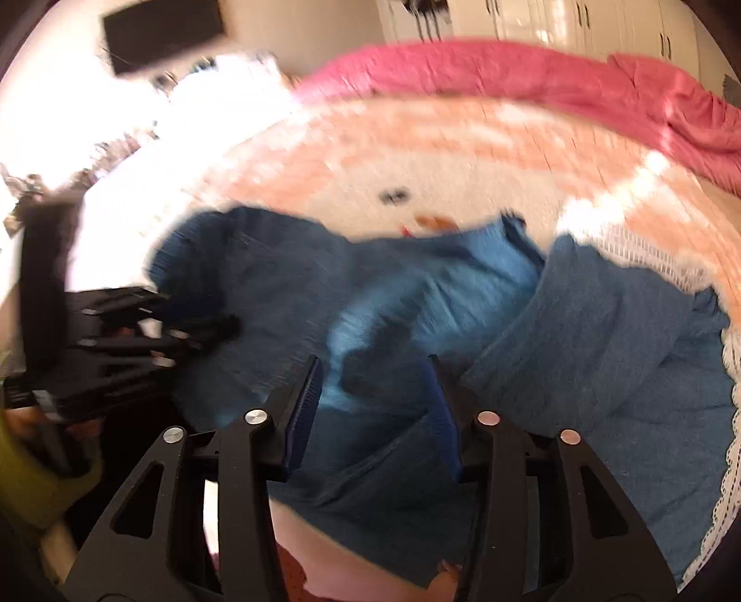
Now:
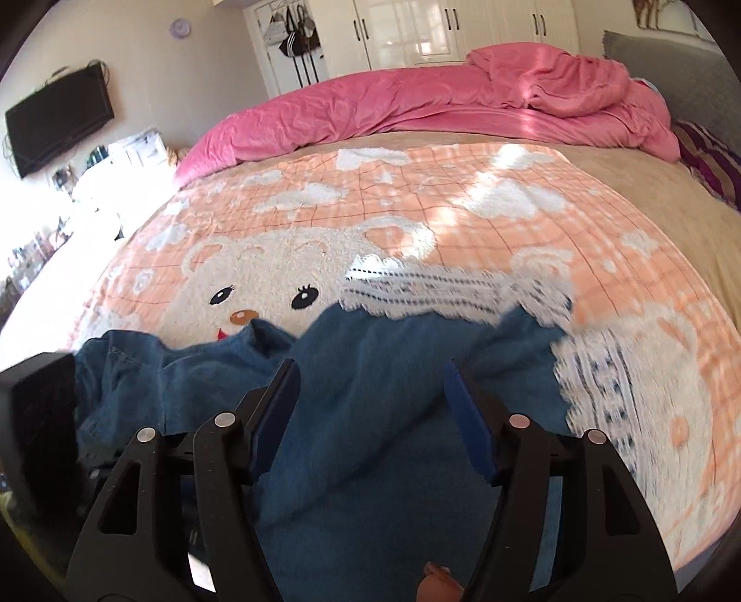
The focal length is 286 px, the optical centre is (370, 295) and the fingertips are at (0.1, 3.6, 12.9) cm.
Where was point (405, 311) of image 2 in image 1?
[626, 262]
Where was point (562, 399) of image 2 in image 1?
[727, 377]
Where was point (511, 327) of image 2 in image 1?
[703, 304]
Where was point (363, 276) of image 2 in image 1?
[579, 221]
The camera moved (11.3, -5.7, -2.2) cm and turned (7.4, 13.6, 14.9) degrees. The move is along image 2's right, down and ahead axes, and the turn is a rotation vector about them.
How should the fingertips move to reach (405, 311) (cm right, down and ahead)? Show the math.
Match in image 1: (626, 262)
Lens distortion: too large to triangulate
Depth by eye ≈ 20.8 cm
Right of the camera = (x − centre x) × depth ÷ focal length = (405 − 370) × 20.8 ÷ 286 = 2.5 cm
Down from the camera = (y − centre y) × depth ÷ focal length = (311 − 295) × 20.8 ÷ 286 = 1.2 cm
Offset = (right, down, depth) − fingertips = (2.5, 1.2, 20.8) − (0.1, 3.6, 12.9) = (2.4, -2.4, 7.9) cm
Is that point where the fingertips would close? no
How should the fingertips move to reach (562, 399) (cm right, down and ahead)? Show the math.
Match in image 1: (727, 377)
Lens distortion: too large to triangulate
Depth by eye ≈ 13.3 cm
Right of the camera ≈ 11.4 cm
Down from the camera ≈ 6.2 cm
Offset = (right, down, depth) − fingertips = (11.4, 6.2, 13.3) − (0.1, 3.6, 12.9) = (11.3, 2.6, 0.4) cm
Is that point where the fingertips would close? no
